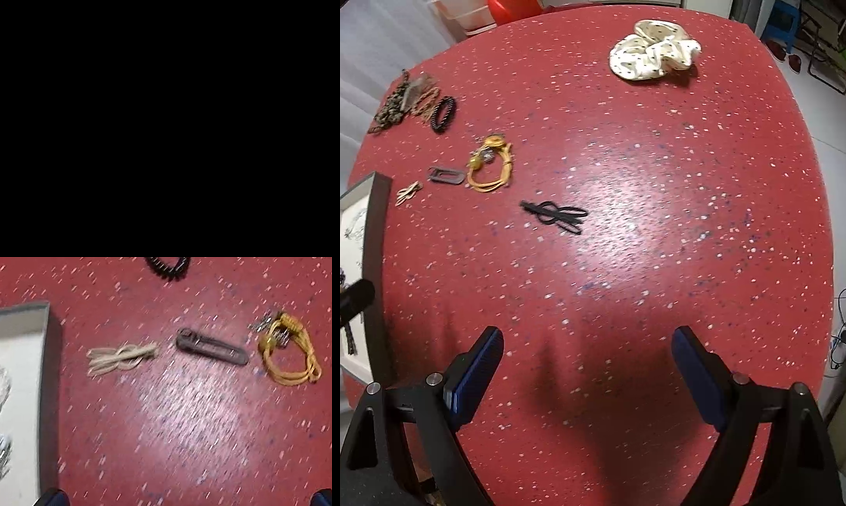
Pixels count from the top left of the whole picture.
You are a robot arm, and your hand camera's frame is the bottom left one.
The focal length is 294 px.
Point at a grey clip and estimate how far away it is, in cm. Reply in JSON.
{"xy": [210, 346], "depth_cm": 22.1}
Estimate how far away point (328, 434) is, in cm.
21.0
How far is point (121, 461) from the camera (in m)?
0.199
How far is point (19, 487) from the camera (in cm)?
18.6
